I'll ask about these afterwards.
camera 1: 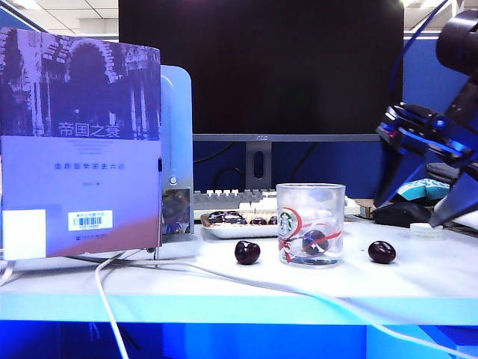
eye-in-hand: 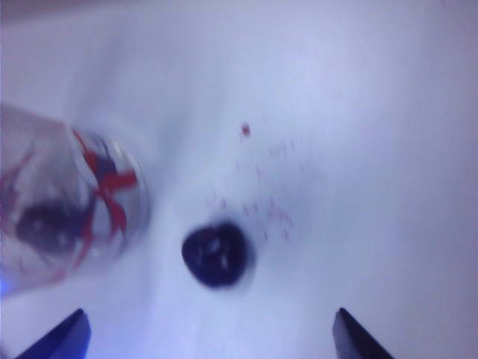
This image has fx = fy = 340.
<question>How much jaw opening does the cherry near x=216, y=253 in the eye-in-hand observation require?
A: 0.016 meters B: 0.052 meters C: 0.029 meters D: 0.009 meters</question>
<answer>C</answer>
